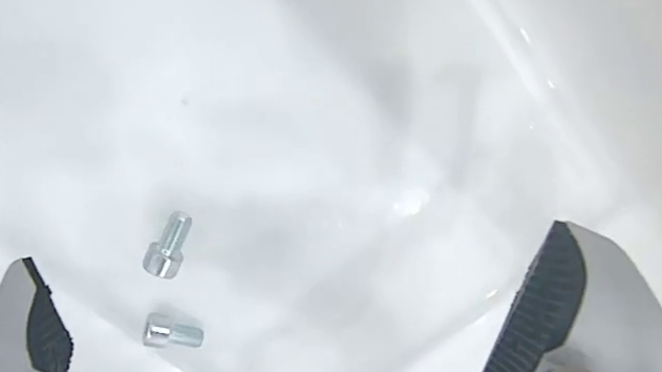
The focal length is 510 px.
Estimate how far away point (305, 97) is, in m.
0.16
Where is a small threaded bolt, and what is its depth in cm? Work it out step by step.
Pixel: (163, 330)
Endpoints: (145, 328), (203, 339)
Span in pixels = √((203 − 145)² + (339 − 328)²) = 59 px
Real span ≈ 2.3 cm
Depth = focal length × real span ÷ span in pixels = 510 × 2.3 ÷ 59 = 19.9 cm
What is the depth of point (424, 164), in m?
0.17
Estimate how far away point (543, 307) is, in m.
0.09
